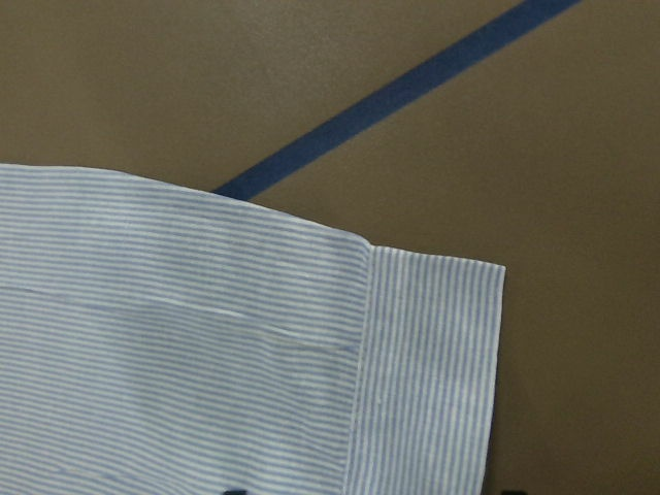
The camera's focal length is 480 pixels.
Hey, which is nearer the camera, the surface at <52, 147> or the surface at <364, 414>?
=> surface at <364, 414>
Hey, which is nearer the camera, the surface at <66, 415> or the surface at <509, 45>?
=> surface at <509, 45>
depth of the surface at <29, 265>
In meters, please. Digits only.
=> 0.190
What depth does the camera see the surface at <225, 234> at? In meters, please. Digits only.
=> 0.174
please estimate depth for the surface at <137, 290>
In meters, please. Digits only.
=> 0.180
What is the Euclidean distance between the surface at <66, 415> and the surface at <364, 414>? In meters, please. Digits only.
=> 0.116
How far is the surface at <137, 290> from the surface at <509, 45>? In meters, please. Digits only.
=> 0.157
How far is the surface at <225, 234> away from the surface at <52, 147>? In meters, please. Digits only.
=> 0.082
